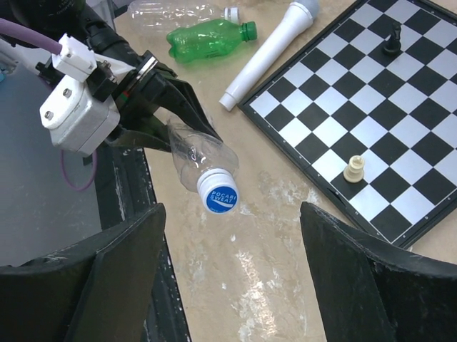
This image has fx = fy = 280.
Camera's view: is leftward or rightward the way to push the bottle at (213,38) so it ends up touching the white cylinder at (297,19)?
A) leftward
B) rightward
B
If this photo were flipped upside down, would the white cap at (216,187) appear below the white cylinder at (297,19)?
A) no
B) yes
A
Does nudging the white cylinder at (297,19) on its right side, as the camera sees it, move it closer or farther, relative to the bottle at (213,38)?
A) closer
B) farther
A
If the bottle at (213,38) and the white cap at (216,187) were slid sideways until both sat on one line of sight from the camera, which would be hidden behind the other, the bottle at (213,38) or the white cap at (216,187)?
A) the bottle
B) the white cap
A
After exchanging the positions of the white cylinder at (297,19) and the white cap at (216,187), would the camera see the white cap at (216,187) as the more distant of the two?
A) no
B) yes
B
